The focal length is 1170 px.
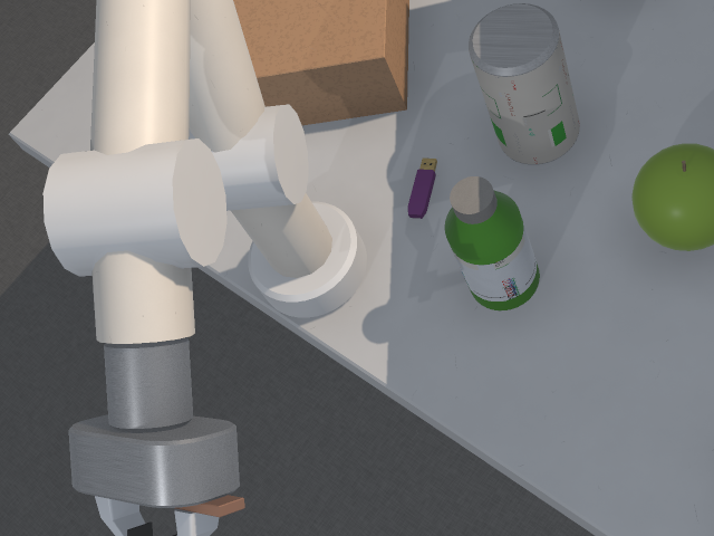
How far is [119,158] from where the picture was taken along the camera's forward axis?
611 millimetres

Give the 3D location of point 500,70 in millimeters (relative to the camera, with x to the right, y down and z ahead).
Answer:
(102, -140, 825)

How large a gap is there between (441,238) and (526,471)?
20.5 cm

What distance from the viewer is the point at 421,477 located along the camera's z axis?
146.9cm

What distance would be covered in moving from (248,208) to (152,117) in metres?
0.184

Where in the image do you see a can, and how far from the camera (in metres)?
[526,83], 0.830 metres

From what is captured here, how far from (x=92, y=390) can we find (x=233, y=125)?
100.2cm

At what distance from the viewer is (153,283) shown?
61.2cm

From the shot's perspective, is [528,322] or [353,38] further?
[353,38]

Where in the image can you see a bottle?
(491, 245)

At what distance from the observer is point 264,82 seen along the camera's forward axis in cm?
96.1

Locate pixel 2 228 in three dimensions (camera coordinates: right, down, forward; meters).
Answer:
(-0.569, -0.064, 1.884)

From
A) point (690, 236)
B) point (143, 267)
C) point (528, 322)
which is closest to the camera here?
point (143, 267)

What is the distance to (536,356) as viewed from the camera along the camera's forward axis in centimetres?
84.3

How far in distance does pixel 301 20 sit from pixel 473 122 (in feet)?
0.546

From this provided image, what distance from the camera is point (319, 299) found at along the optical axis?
89.0 cm

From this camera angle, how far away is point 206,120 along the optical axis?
0.760 meters

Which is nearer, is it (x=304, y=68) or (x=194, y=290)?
(x=304, y=68)

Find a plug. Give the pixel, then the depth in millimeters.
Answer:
(422, 189), 934 millimeters

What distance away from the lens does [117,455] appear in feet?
2.020
